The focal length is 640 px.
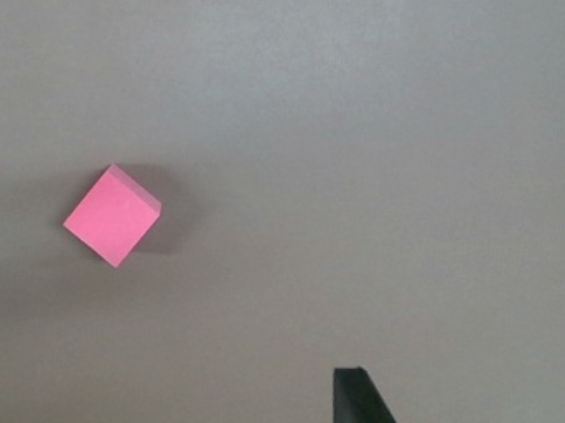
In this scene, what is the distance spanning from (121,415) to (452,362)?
12.73 inches

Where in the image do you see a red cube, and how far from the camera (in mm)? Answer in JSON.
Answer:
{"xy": [112, 216], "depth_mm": 528}

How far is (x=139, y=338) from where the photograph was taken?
24.04 inches

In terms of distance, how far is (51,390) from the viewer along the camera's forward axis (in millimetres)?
608

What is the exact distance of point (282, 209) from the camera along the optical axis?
0.608 meters

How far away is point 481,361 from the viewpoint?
0.662 meters

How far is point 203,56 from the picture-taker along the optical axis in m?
0.571

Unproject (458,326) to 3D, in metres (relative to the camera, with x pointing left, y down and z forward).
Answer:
(-0.165, 0.108, 0.653)

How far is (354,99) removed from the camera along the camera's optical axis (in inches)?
23.55

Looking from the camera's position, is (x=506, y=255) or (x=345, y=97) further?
(x=506, y=255)

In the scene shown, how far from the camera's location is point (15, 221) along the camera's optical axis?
0.573 metres

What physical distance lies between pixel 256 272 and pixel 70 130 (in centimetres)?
22.0

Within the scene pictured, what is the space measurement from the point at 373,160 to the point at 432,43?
0.120 m

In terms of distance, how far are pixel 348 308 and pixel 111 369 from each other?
0.234 m

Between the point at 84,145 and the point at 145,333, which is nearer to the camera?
the point at 84,145

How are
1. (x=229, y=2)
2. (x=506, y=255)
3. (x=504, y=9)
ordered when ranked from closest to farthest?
(x=229, y=2), (x=504, y=9), (x=506, y=255)

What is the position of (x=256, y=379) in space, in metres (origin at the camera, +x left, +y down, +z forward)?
(0.028, 0.160, 0.634)

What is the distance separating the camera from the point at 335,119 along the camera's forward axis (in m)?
0.599
